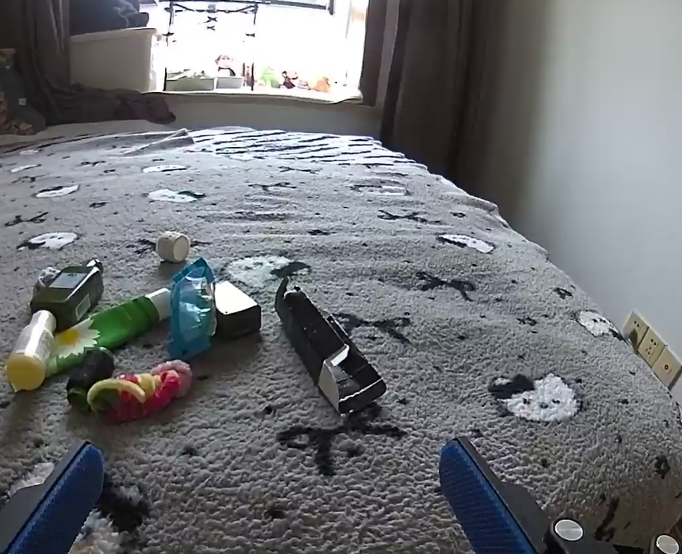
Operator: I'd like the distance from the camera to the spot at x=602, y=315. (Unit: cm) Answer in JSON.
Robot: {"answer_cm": 51.5}
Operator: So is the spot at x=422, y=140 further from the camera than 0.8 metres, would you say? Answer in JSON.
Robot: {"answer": true}
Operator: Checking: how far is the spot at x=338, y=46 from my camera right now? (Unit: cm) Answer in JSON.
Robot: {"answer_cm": 212.6}
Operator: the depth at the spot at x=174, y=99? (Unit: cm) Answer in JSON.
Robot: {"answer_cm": 158.5}
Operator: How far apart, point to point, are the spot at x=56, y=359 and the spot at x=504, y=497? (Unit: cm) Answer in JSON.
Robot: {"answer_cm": 33.0}
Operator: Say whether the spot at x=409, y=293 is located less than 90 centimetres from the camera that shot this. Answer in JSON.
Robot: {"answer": true}
